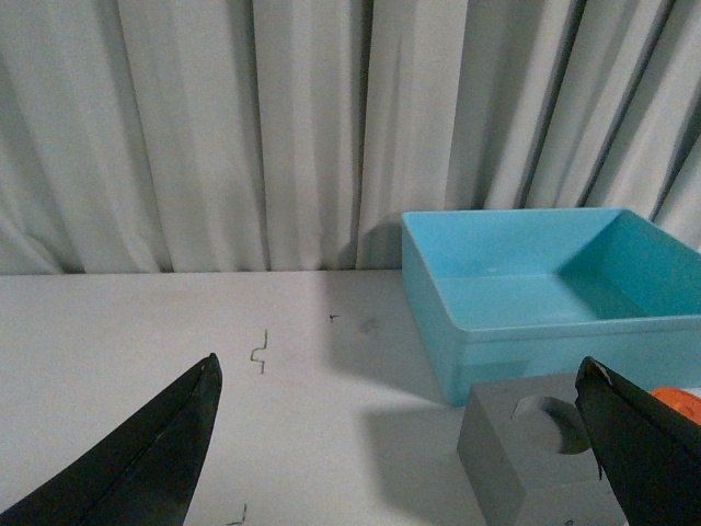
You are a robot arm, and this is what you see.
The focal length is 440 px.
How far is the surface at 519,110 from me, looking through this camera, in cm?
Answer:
Roughly 51.2cm.
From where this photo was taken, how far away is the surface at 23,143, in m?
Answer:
Roughly 0.497m.
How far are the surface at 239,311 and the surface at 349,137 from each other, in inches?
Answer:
Looks like 9.9in.
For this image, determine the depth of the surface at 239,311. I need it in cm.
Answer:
Somewhere near 54.3cm.
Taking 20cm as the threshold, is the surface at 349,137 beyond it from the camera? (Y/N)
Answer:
Y
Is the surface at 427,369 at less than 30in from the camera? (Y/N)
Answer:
Y
